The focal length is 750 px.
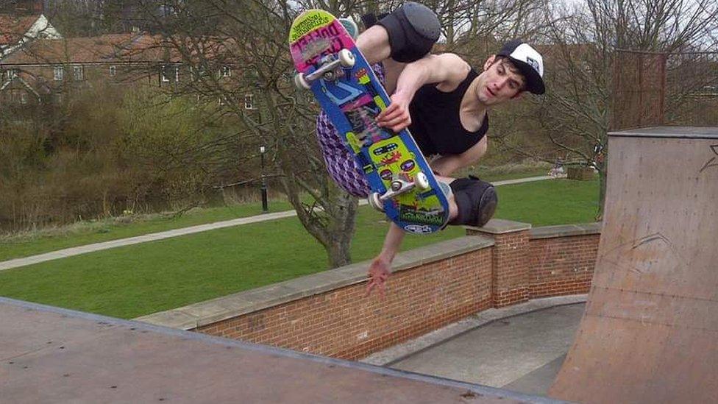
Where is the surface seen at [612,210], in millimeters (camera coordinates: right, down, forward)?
(2894, 101, 8508)

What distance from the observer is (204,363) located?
3248 mm

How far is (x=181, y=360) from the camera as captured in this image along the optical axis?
330cm

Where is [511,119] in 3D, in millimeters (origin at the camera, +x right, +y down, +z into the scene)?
(3166, -1709, 15453)

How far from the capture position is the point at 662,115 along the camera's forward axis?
13.2m

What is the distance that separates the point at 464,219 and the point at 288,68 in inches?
315

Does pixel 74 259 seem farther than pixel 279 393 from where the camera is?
Yes

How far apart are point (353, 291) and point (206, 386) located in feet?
21.5

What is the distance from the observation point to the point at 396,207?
10.5ft

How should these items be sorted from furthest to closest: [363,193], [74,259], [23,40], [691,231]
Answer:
[23,40] > [74,259] > [691,231] > [363,193]

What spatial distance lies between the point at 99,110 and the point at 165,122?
393 centimetres

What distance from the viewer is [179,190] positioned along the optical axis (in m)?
18.1

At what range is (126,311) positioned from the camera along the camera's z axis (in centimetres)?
1195

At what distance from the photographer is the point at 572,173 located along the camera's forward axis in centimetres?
2961

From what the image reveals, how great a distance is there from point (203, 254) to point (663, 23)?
36.6ft

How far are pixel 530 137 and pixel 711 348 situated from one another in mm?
16314

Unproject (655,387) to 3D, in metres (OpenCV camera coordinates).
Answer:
(2.88, 1.80, 7.24)

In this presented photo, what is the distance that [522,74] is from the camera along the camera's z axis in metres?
3.20

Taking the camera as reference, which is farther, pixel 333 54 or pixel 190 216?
pixel 190 216

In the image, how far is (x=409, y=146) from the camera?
3.02 m

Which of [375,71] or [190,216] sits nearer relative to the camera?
[375,71]

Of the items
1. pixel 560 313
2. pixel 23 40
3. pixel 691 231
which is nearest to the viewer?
pixel 691 231

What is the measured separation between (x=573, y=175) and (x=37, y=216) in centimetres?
1959
